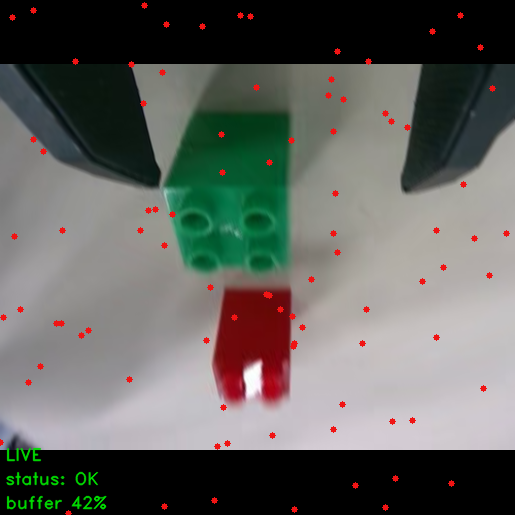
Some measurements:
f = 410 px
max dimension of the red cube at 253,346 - 5.3 centimetres
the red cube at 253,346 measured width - 3.5 centimetres
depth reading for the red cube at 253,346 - 18.5 centimetres
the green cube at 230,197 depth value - 11.2 centimetres
